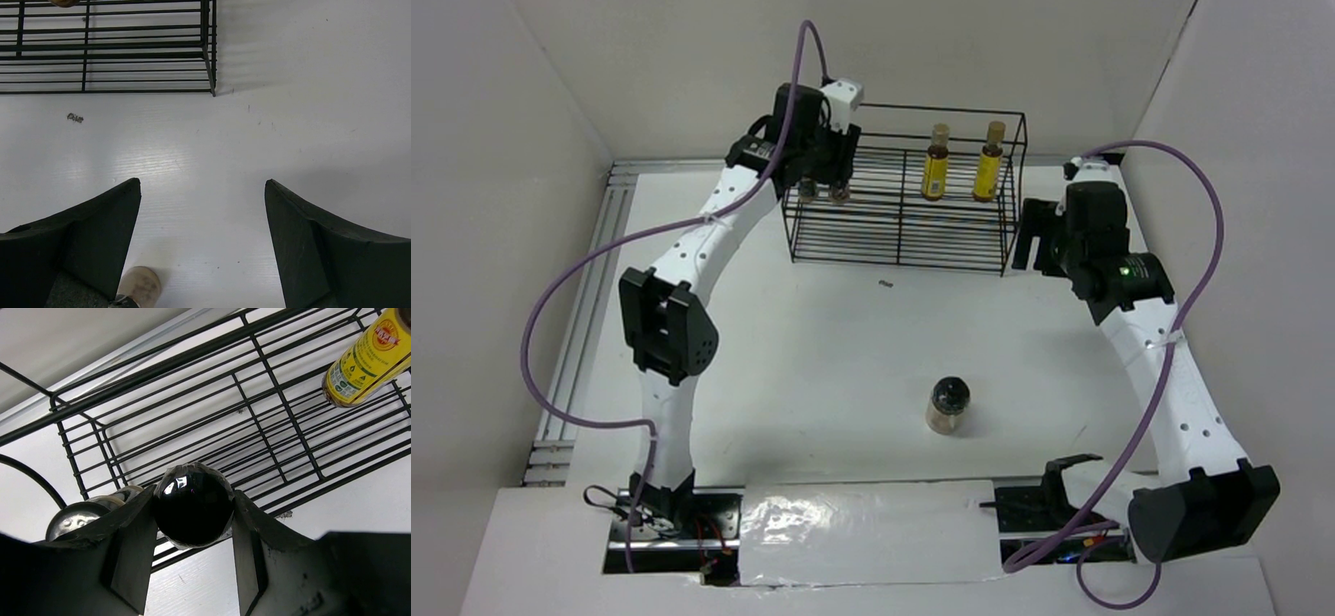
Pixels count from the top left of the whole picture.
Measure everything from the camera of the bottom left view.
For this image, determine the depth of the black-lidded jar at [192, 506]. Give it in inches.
About 4.7 in
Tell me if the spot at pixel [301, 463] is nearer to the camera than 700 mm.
Yes
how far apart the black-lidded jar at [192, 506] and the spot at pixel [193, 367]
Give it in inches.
About 12.9 in
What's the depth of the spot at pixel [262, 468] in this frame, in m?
About 0.376 m
